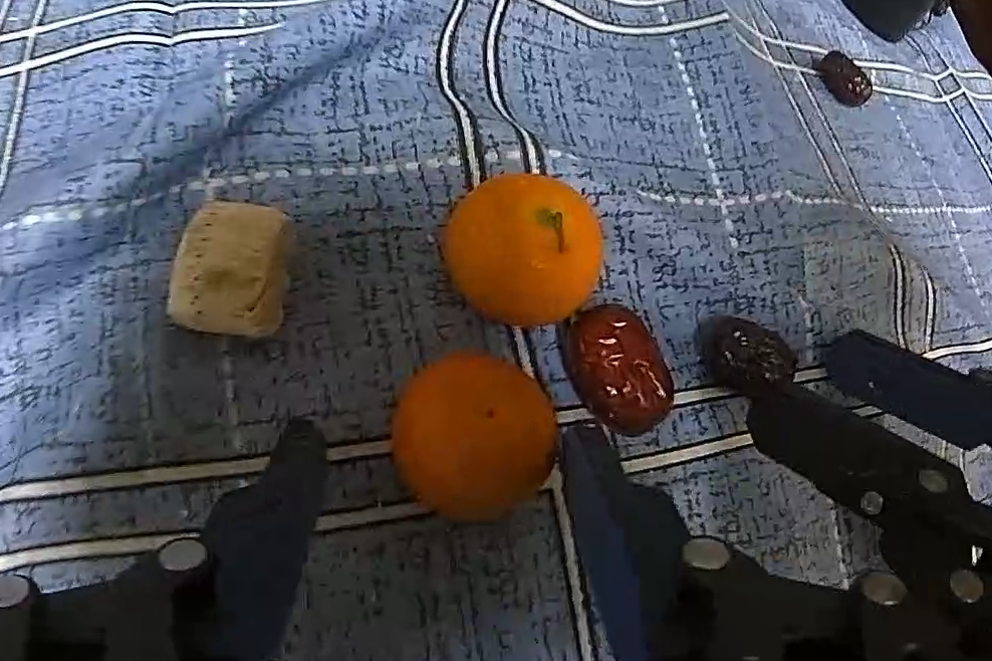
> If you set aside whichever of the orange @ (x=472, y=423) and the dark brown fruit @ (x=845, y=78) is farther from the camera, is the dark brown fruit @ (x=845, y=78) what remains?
no
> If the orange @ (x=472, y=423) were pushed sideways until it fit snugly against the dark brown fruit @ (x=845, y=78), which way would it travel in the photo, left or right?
right
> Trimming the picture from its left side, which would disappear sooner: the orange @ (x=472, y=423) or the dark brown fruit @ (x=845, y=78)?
the orange
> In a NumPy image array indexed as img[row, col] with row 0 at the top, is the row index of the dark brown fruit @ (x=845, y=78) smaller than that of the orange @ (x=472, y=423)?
yes
